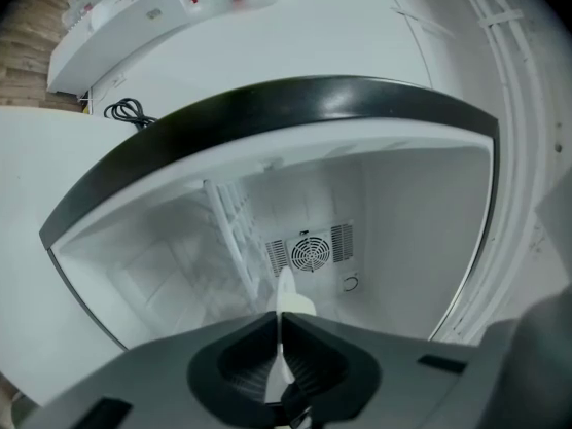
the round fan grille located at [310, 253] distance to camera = 30.9 centimetres
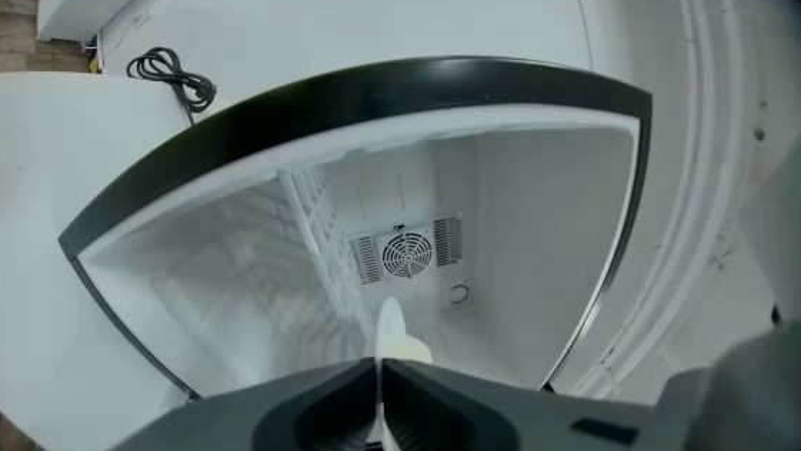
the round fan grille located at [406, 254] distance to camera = 33.8 centimetres
